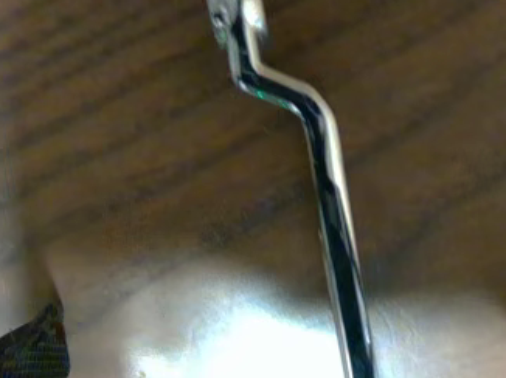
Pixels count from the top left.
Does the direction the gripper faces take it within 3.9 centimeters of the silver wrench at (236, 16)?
no

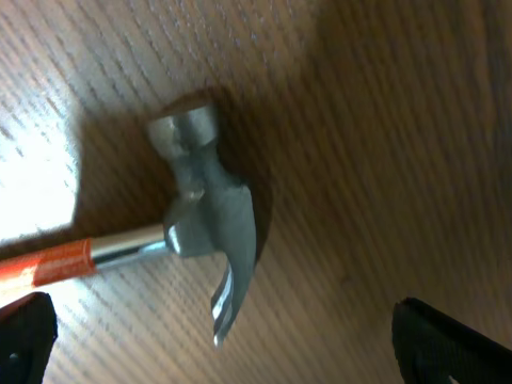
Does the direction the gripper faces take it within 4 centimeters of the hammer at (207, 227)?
yes

